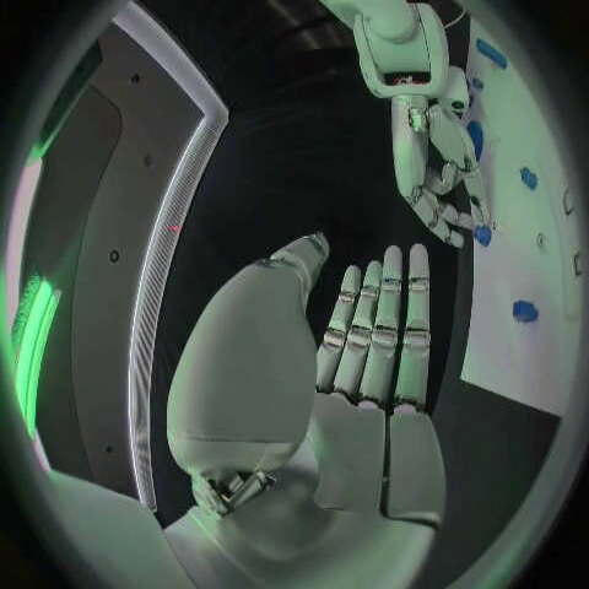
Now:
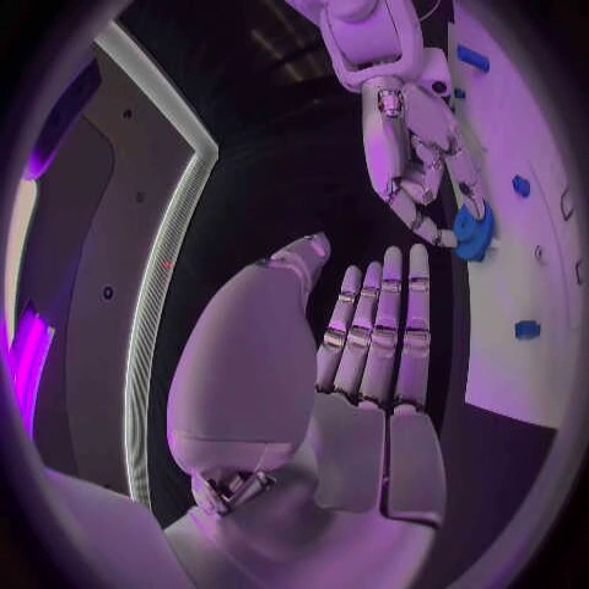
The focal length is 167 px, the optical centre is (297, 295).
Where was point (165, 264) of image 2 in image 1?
[172, 226]
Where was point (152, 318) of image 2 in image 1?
[159, 280]
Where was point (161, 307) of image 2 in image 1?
[167, 269]
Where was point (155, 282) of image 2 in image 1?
[162, 245]
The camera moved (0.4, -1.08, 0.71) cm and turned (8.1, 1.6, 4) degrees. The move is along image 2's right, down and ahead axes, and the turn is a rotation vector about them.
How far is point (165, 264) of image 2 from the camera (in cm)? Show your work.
In image 1: (172, 226)
Lens distortion: too large to triangulate
Depth: about 83.8 cm
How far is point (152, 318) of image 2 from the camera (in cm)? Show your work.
In image 1: (159, 280)
Lens distortion: too large to triangulate
Depth: about 75.9 cm
